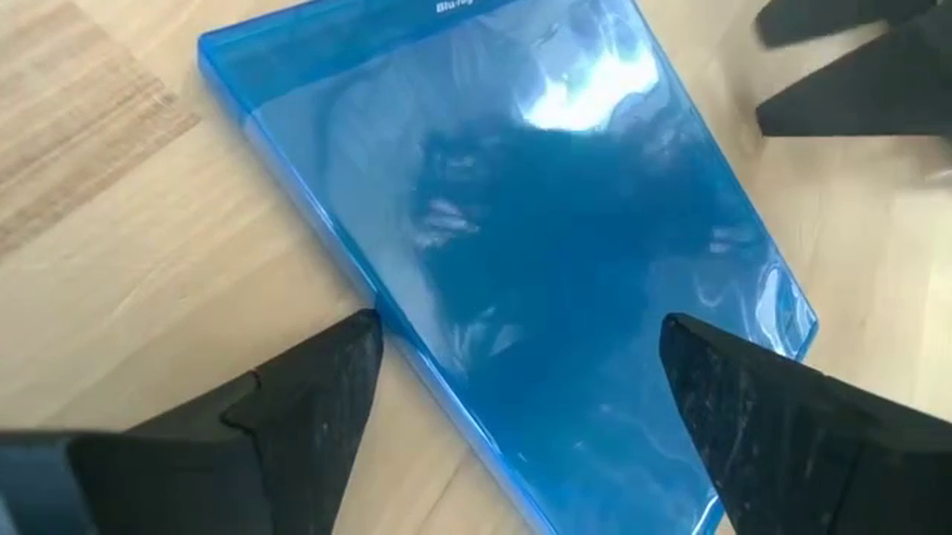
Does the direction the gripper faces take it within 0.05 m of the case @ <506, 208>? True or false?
True.

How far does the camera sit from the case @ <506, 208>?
0.122 m.

